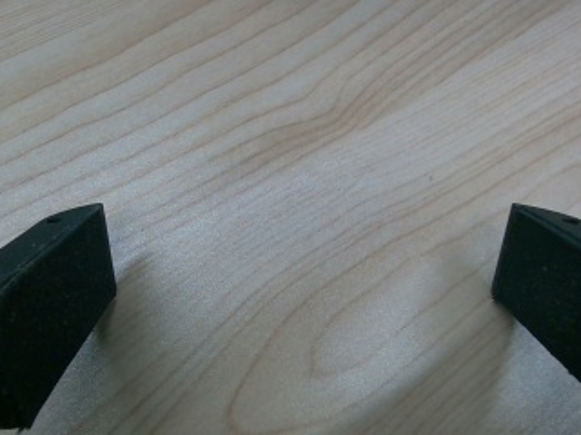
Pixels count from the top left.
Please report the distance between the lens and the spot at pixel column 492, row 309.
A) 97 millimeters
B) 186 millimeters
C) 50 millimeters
A
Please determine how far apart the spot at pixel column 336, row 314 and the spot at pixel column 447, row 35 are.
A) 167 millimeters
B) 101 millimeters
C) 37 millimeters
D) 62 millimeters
B
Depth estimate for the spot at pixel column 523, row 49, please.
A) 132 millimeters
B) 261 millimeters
A
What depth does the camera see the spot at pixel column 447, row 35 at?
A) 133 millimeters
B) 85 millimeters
A
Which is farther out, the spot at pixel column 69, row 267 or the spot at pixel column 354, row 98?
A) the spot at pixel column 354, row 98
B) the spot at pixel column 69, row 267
A
